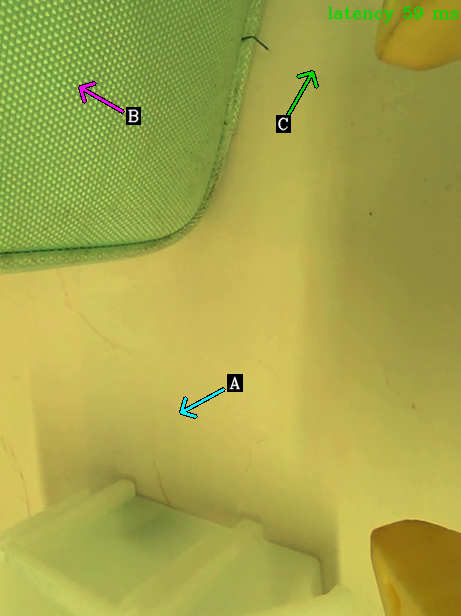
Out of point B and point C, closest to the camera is point B.
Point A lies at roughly 23.8 cm from the camera.
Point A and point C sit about 16.6 cm from each other.
